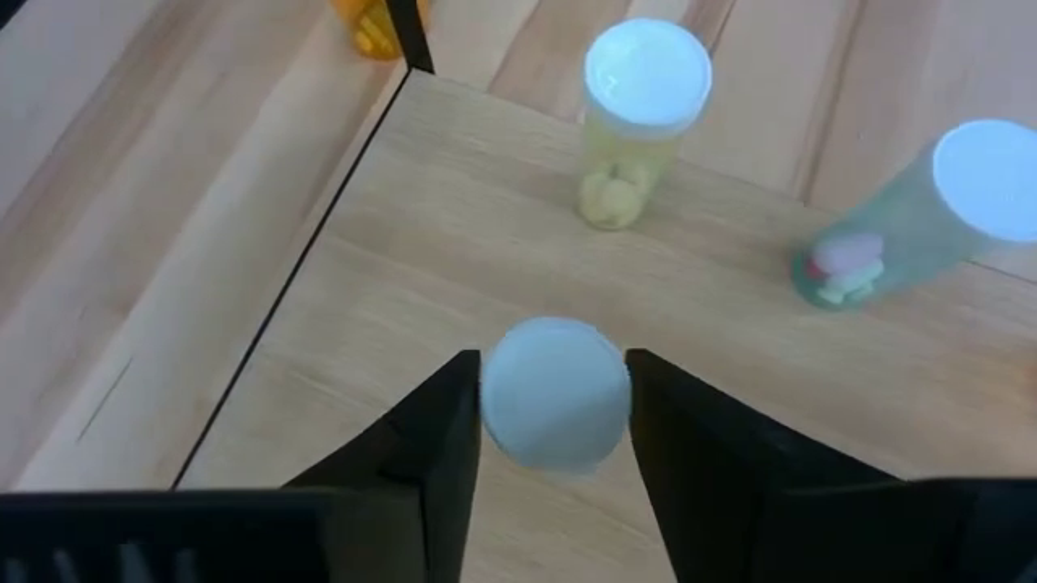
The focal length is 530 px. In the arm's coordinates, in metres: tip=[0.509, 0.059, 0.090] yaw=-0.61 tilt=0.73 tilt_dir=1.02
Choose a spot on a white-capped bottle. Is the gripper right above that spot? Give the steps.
White-capped bottle: at (554, 394)
Going straight down, the gripper lands at: (565, 377)
Offset right in the picture: about -0.002 m
Offset up in the picture: about -0.006 m
Picture right, in the arm's axes = (cos(yaw), sin(yaw)) = (cos(-0.61), sin(-0.61)) = (0.820, -0.573)
Picture up, in the arm's axes = (-sin(yaw), cos(yaw)) = (0.573, 0.820)
Move = offset right * picture right + offset up * picture up = -0.002 * (0.820, -0.573) + (-0.006) * (0.573, 0.820) = (-0.005, -0.004) m
New position = tip + move = (0.509, 0.059) + (-0.005, -0.004) = (0.504, 0.055) m
Distance to move = sqrt((-0.005)^2 + (-0.004)^2) = 0.006 m
Lined up (within 0.02 m)? 0.006 < 0.02, so yes
